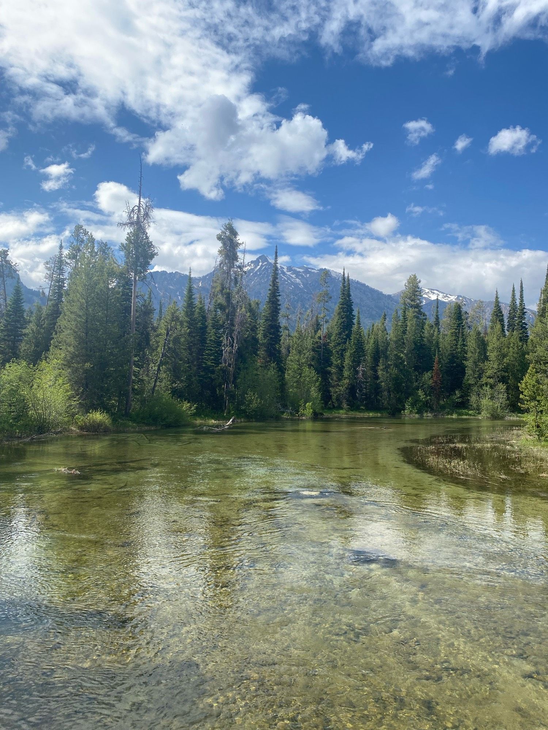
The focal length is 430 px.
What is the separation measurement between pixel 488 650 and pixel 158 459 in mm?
17655

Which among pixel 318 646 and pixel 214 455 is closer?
pixel 318 646

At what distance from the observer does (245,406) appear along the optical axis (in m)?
52.2

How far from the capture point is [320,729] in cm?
404

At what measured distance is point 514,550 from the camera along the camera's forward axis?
9.02m

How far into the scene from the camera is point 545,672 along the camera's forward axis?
16.4 ft

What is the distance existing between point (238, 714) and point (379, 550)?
5.33 metres

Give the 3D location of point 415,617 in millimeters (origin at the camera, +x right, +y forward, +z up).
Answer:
(2033, 6234, -3622)

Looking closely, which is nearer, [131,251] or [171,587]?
[171,587]

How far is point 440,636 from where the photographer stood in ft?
18.9

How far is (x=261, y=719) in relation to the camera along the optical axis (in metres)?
4.18

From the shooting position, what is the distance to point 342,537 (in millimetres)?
9703

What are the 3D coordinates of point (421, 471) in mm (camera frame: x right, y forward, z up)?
(6366, 18703, -4603)

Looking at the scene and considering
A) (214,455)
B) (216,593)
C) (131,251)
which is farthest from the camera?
(131,251)

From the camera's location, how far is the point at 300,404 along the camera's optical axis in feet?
196

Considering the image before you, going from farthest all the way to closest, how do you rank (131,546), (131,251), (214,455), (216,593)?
(131,251), (214,455), (131,546), (216,593)

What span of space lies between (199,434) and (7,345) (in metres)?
32.4

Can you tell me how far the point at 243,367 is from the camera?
55500 millimetres

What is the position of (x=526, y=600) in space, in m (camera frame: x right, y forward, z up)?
(3.93, 6.77, -3.68)

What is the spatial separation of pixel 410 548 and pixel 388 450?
1765 centimetres

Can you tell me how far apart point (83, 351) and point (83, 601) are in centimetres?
3194

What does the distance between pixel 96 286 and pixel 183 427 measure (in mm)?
14562

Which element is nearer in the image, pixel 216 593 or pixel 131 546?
pixel 216 593
